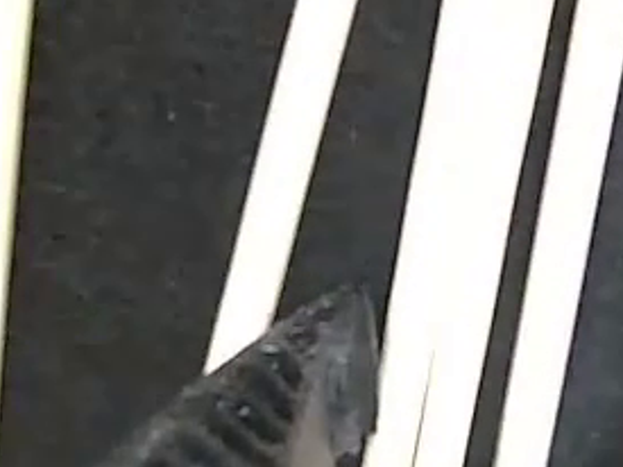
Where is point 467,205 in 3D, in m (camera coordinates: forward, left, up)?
(0.119, -0.018, 0.003)

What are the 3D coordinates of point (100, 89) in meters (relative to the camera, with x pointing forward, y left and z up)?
(0.120, 0.023, 0.016)

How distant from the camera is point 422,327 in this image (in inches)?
4.89

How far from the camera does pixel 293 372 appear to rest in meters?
0.111

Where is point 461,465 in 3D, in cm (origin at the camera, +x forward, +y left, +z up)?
(12.9, -1.9, -2.9)

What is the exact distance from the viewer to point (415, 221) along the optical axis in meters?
0.120

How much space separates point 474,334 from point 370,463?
0.071ft

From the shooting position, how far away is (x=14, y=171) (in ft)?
0.404

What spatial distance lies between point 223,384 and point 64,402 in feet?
0.098

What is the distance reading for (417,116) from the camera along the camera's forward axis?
0.383ft

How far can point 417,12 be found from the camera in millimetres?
113

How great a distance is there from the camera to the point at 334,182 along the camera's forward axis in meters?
0.120

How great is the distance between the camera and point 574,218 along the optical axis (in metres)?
0.118

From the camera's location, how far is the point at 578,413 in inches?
4.96

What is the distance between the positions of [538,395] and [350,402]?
2.4 centimetres

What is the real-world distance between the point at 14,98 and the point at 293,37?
3.2 cm

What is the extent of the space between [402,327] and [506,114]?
1.13 inches

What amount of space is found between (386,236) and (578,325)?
0.026 m
